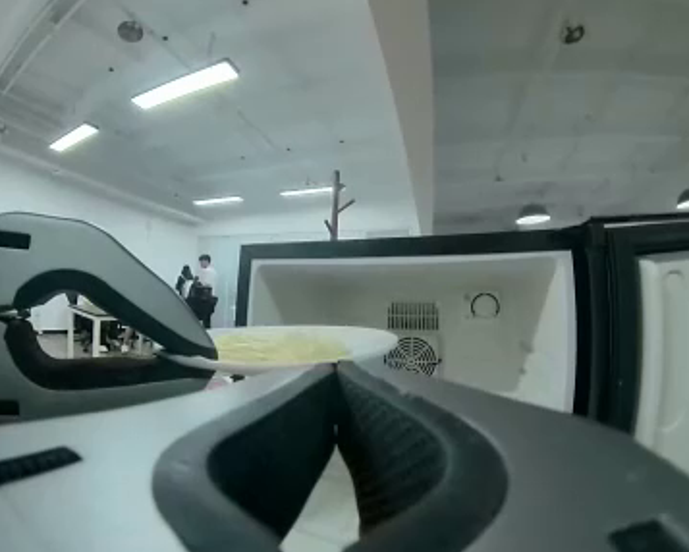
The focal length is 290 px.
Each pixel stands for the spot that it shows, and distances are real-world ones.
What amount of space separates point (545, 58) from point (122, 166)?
6741 millimetres

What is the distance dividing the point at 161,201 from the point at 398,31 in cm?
589.0

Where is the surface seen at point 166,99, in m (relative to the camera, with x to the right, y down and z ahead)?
(-1.531, -1.453, 1.954)

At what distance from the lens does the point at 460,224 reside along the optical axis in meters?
5.23

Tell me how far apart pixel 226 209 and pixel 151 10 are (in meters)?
4.30

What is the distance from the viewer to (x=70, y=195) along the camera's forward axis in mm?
4118

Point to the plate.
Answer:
(302,346)

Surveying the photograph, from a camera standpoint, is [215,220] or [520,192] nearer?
[520,192]

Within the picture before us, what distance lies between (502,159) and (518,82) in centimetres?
149.6

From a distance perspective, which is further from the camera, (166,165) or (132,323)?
(166,165)

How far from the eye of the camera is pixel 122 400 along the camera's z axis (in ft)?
0.33

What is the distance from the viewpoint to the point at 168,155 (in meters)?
4.17

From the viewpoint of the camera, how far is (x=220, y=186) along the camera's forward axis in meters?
5.24

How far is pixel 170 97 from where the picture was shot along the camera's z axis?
1.94m

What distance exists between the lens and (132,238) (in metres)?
5.04

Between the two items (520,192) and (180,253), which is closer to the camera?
(520,192)

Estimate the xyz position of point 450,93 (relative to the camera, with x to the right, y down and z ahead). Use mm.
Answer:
(1195, -1970, 2711)

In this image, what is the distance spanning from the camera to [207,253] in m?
5.82
